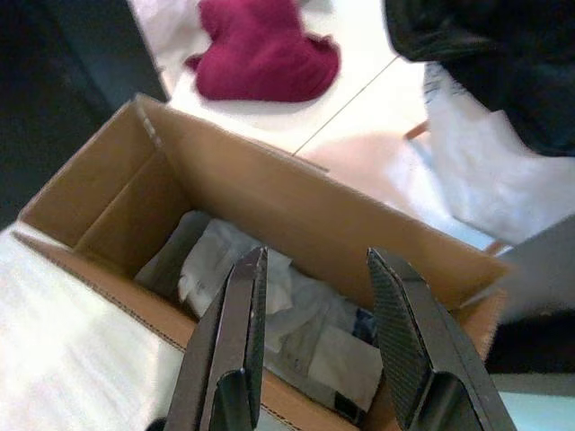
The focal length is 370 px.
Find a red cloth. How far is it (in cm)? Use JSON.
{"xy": [260, 57], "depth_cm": 81.1}
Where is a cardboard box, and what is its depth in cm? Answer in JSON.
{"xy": [156, 163], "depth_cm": 49.1}
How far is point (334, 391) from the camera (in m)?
0.554
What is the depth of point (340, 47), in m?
0.989
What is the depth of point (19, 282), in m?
0.702
